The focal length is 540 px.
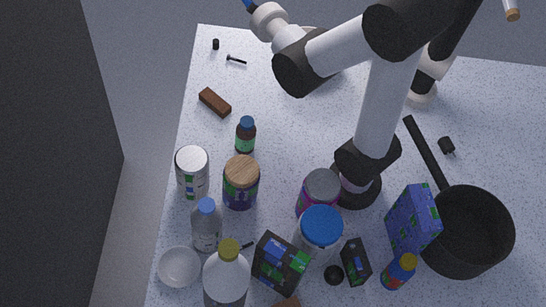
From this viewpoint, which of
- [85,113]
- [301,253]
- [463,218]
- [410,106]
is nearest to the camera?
[301,253]

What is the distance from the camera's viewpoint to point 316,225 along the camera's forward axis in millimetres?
967

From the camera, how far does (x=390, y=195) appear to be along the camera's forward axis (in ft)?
3.825

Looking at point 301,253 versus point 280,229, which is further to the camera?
point 280,229

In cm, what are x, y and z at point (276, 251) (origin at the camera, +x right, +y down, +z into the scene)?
(0.7, 16.4, 90.5)

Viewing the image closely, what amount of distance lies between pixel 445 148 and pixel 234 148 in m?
0.469

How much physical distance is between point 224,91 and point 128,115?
3.152 ft

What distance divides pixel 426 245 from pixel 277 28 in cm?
49.3

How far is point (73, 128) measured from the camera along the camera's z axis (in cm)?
138.8

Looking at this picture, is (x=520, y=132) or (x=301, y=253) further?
(x=520, y=132)

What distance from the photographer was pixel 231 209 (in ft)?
3.620

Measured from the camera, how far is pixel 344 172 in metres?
1.055

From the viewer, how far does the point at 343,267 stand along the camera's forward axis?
1074 millimetres

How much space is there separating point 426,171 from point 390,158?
0.724ft

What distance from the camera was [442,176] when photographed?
42.75 inches

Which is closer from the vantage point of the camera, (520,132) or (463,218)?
(463,218)

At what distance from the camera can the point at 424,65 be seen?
117.9cm

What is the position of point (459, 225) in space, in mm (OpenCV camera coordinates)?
(391, 152, 1142)

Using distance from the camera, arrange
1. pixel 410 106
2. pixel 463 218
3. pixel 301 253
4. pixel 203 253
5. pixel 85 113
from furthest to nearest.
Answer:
1. pixel 85 113
2. pixel 410 106
3. pixel 463 218
4. pixel 203 253
5. pixel 301 253

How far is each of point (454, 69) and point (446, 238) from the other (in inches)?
18.24

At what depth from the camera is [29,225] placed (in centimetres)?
116.8

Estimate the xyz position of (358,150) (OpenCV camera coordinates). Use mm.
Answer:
(157, -6, 997)

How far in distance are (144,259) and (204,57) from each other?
83.7 cm
